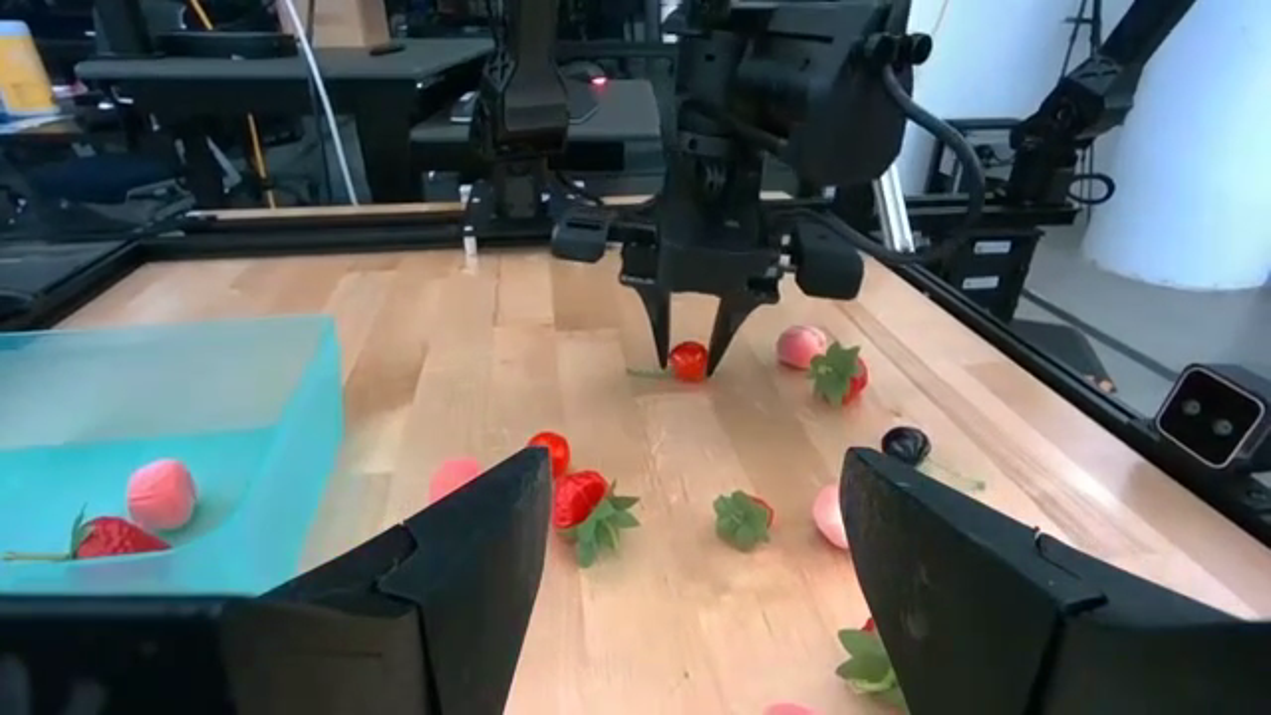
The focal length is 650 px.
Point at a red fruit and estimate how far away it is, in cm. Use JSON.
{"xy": [580, 487], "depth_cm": 29.4}
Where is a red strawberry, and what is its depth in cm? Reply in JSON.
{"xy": [108, 535], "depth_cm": 26.1}
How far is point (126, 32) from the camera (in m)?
0.892
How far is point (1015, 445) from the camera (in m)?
0.374
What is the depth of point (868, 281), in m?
0.602
